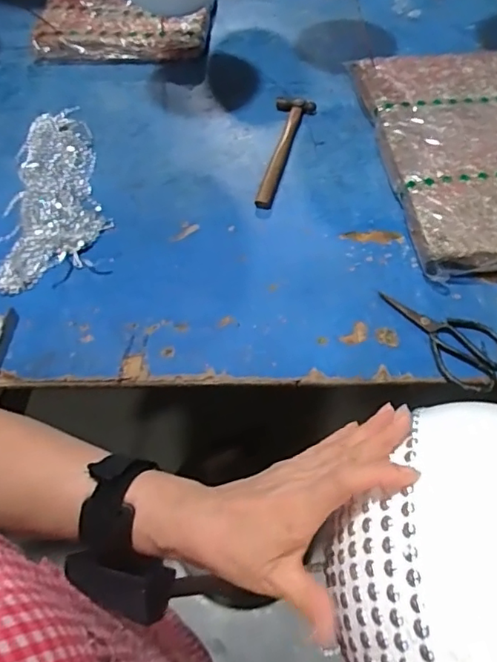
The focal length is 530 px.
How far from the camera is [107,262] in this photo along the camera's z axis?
2.717 ft

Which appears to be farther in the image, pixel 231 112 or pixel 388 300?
pixel 231 112

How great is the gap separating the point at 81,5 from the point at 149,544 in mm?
1228

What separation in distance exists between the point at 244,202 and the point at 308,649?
0.920m

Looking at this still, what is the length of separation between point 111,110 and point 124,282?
0.468m

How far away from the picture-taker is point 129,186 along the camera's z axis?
2.963 ft

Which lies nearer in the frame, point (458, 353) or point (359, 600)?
point (359, 600)

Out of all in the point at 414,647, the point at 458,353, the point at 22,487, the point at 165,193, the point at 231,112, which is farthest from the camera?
the point at 231,112

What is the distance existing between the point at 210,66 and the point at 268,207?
43.8 centimetres

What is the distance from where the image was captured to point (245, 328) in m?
0.756

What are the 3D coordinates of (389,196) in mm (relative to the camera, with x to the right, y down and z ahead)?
(238, -229, 858)

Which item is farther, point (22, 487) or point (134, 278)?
point (134, 278)

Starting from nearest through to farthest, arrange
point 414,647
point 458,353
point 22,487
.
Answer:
1. point 414,647
2. point 22,487
3. point 458,353

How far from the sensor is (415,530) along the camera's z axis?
29.9cm

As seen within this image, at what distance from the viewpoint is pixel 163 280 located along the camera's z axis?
2.659ft

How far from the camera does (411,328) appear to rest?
2.398ft

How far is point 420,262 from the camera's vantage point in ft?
2.558

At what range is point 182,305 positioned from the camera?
0.780 m

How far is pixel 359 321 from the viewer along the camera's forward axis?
74.5cm

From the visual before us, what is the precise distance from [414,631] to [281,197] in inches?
27.48

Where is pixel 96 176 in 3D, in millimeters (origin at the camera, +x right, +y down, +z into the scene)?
(-264, -273, 928)

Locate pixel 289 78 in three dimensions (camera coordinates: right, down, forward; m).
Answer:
(0.086, -0.547, 1.073)

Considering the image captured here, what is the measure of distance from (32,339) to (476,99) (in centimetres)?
85.4
